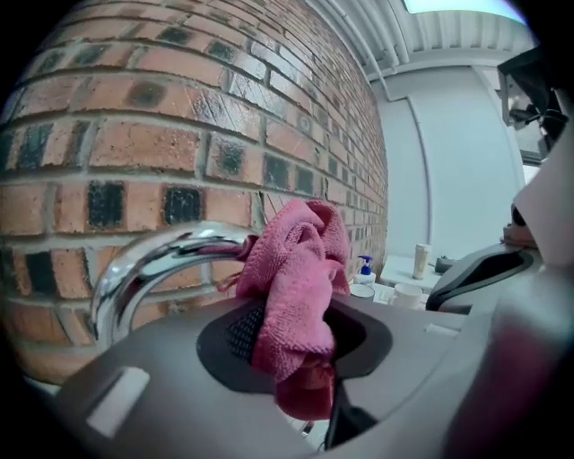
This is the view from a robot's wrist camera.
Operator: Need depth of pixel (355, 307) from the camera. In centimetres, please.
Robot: 7.2 cm.
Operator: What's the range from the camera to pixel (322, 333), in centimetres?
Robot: 6.5 cm.
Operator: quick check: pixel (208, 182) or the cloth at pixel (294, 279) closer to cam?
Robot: The cloth at pixel (294, 279).
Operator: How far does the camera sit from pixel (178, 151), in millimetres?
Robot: 103 mm.
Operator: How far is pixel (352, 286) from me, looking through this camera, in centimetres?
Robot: 34.6 cm.
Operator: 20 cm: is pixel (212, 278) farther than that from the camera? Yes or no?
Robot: No.
